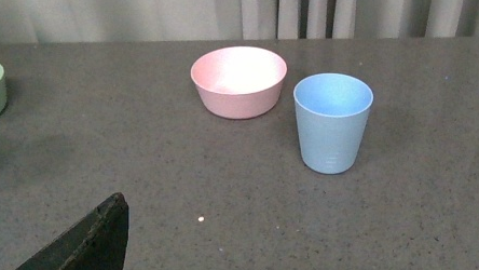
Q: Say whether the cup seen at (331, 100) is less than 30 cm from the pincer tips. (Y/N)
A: N
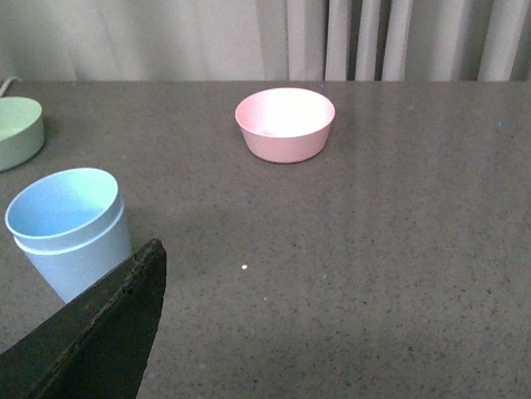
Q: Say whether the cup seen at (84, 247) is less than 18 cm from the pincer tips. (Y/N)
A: N
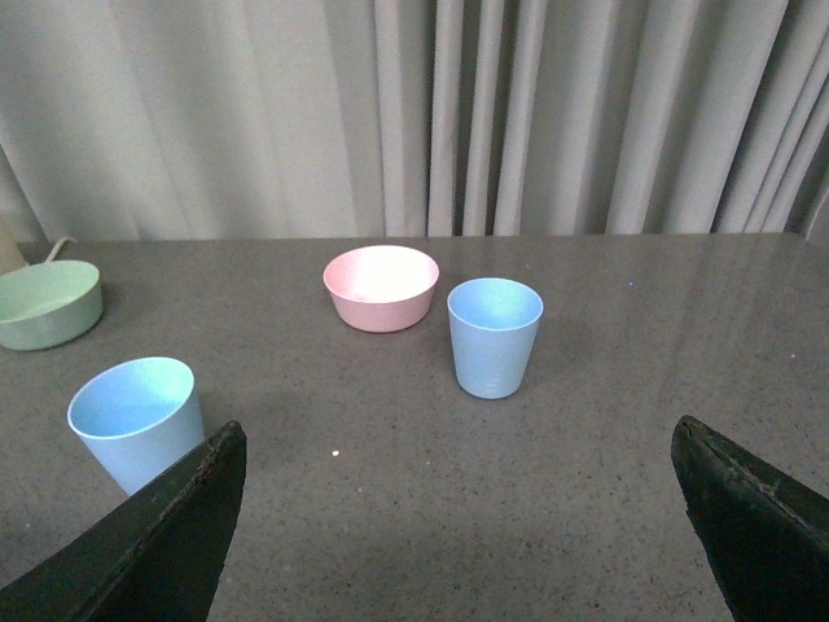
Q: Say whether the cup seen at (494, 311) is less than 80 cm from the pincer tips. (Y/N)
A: Y
